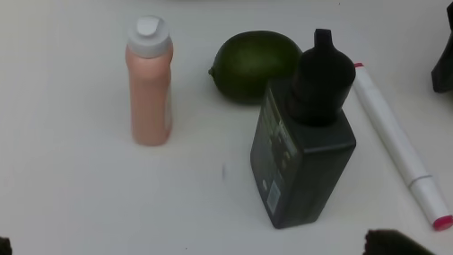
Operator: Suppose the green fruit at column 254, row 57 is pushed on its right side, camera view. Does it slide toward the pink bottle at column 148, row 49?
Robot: yes
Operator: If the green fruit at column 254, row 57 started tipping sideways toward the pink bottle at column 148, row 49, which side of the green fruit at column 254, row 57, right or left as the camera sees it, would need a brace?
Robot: left
